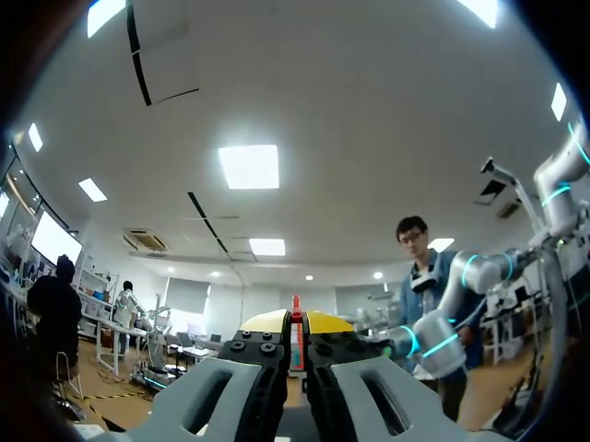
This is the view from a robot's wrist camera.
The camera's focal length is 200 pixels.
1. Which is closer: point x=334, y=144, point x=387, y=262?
Point x=334, y=144, it seems.
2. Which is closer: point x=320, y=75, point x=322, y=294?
Point x=320, y=75, it seems.
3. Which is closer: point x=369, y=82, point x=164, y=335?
Point x=369, y=82, it seems.
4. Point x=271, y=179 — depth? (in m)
Depth: 2.02 meters.
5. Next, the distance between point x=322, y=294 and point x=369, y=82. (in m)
I'd say 4.59 meters.
